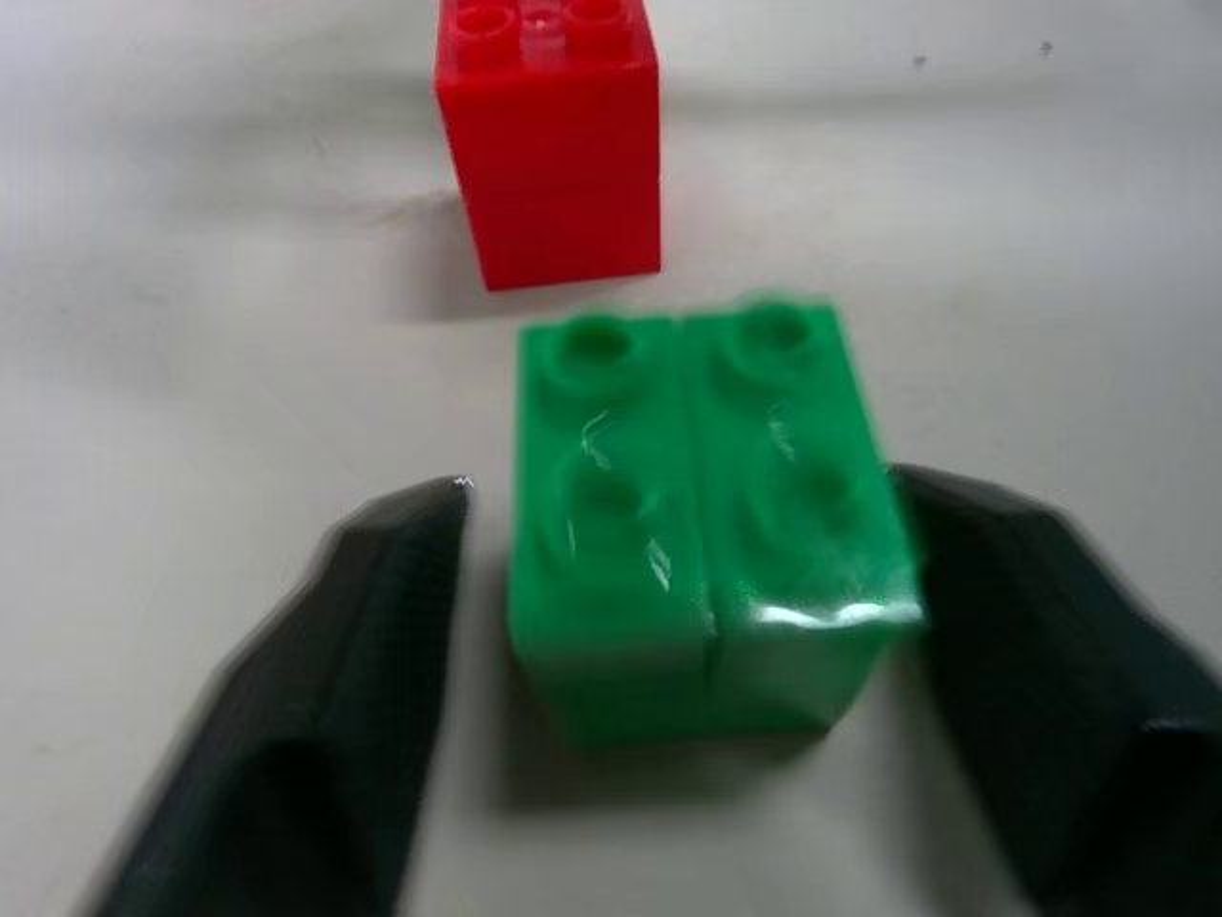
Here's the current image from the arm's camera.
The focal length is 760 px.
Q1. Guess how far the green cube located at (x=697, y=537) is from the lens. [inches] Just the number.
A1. 2.7

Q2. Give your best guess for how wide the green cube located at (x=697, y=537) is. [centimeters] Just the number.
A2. 3.7

